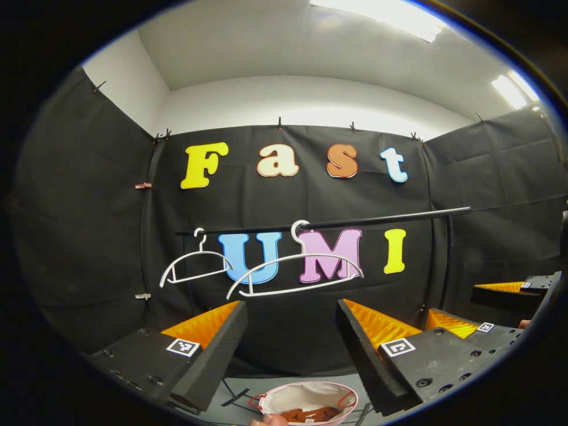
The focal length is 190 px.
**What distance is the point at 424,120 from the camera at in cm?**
161.3 cm.

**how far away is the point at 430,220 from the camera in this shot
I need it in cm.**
96.7 cm.

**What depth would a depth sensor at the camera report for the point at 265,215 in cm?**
101.3 cm.

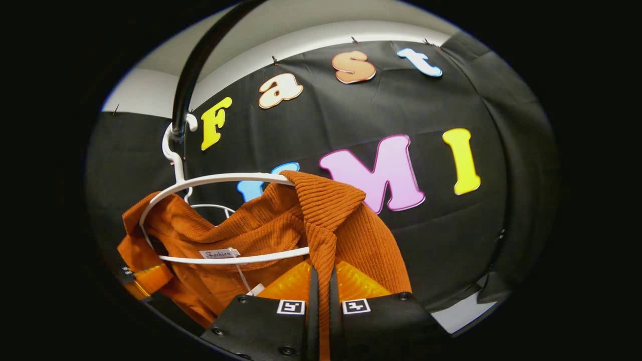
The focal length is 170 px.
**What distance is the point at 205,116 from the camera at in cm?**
74.6 cm.

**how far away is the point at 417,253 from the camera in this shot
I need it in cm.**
50.6 cm.

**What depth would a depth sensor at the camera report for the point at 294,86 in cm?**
65.8 cm.

